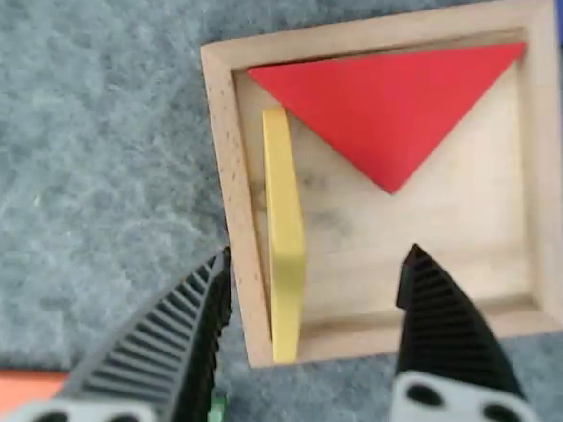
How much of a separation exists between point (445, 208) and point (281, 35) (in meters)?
0.083

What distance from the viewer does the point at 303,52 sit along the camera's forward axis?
5.52 inches

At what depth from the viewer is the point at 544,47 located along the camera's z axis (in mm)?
140

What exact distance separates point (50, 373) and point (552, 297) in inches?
7.66

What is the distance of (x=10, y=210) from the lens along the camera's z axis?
0.164m

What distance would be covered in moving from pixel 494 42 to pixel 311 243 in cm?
9.0

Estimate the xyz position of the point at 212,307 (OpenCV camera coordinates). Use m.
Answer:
(-0.017, 0.024, 0.107)

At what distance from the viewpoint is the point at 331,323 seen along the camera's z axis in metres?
0.167

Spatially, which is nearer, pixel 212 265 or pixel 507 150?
pixel 212 265

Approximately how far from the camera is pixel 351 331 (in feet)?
0.532

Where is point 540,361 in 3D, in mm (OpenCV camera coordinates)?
(103, 60, 176)

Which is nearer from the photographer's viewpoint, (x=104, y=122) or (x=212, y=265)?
(x=212, y=265)

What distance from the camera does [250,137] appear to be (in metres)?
0.149

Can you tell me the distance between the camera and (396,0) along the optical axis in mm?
146

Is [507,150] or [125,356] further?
[507,150]

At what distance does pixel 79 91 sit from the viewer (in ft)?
0.492

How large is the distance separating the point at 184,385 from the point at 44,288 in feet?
0.376
